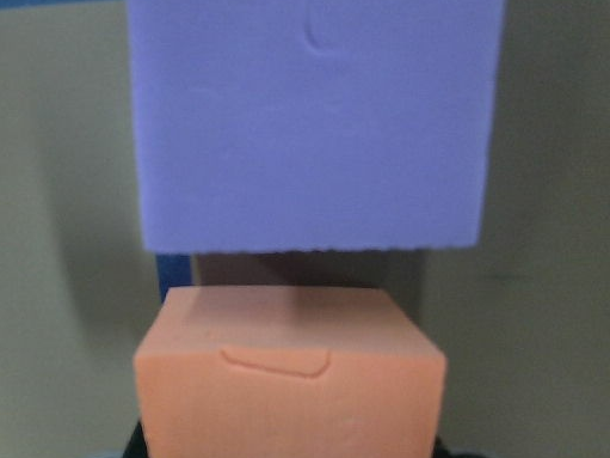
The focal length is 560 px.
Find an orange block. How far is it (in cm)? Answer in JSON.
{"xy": [290, 400], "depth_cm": 11.0}
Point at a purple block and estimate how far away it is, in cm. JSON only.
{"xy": [306, 122], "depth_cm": 8.4}
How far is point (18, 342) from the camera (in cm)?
17.3
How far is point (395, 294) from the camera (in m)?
0.162
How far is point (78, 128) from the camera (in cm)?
15.2
